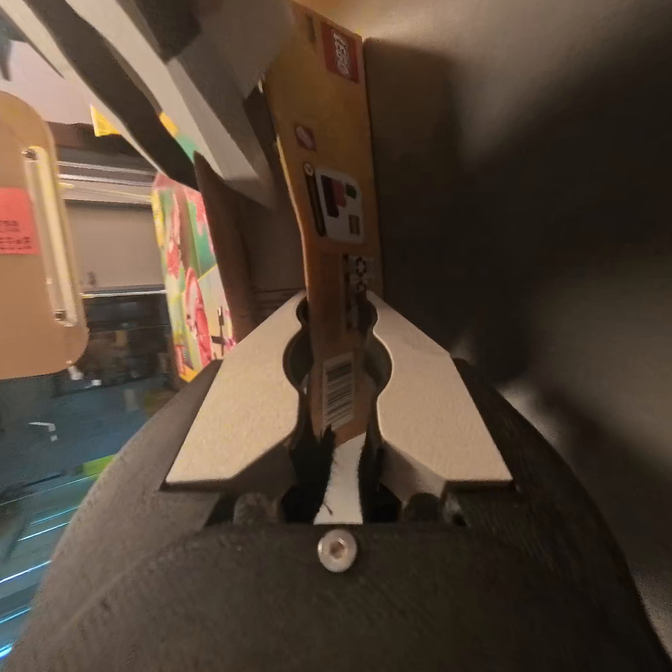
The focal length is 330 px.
Which is closer to where the photo was taken from, the spot at pixel (196, 100) or the spot at pixel (130, 149)?
the spot at pixel (196, 100)

The spot at pixel (95, 220) — depth?
~353.6 centimetres

Find the distance between the spot at pixel (458, 319) and the camera.
~13.4 centimetres

depth check: the spot at pixel (312, 109) vs the spot at pixel (204, 305), which is farther
the spot at pixel (204, 305)

Could you tell me how far apart the spot at pixel (130, 149) and the spot at pixel (312, 109) really are?
~315.1 centimetres

Where along the depth axis is the spot at pixel (180, 12), counting from the camera?
~8.2 centimetres

Please estimate how far the spot at pixel (95, 220) lies from the spot at pixel (180, 12).
~443.6 centimetres

Please estimate how far the spot at pixel (196, 100) lies from the spot at pixel (458, 319).
~11.8 centimetres

